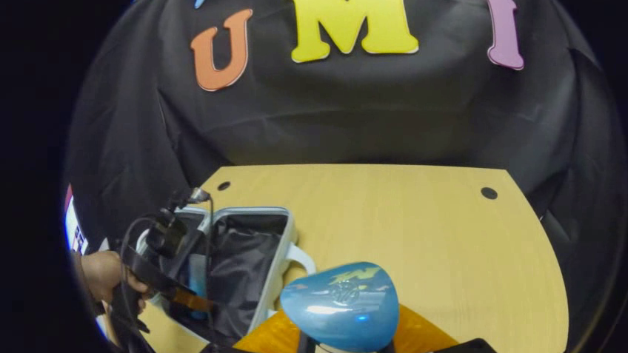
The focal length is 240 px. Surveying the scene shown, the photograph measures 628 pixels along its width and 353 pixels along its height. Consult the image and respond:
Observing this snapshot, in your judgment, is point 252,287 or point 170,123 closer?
point 252,287

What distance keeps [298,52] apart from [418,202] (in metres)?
0.580

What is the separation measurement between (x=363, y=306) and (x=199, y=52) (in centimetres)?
102.1

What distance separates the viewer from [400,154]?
0.685 meters

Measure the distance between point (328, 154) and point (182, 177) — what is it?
0.880m

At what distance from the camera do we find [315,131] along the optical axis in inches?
28.97

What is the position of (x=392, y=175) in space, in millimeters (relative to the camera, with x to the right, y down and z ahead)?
(224, -7, 637)

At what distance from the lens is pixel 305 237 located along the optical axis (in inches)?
18.98

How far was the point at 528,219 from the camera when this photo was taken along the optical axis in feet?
1.196

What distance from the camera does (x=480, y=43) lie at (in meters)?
0.396

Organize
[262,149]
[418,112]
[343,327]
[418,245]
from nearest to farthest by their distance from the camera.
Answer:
[343,327], [418,245], [418,112], [262,149]

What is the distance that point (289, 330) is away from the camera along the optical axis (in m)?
0.087

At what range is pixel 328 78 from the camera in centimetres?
61.2

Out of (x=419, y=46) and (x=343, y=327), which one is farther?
(x=419, y=46)

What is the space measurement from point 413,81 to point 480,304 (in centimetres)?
60.3

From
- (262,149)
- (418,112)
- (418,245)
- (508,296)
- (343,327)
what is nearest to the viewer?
(343,327)

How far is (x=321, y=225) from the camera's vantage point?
508mm

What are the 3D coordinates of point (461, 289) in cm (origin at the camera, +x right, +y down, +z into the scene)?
(24.2, 21.4, 28.7)

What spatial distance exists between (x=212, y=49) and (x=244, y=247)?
78.9cm

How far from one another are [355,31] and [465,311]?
0.748 meters

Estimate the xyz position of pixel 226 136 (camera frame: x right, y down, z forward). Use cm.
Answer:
(-35.8, -18.7, 89.3)

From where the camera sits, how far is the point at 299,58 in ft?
1.989

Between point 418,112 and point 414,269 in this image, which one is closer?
point 414,269
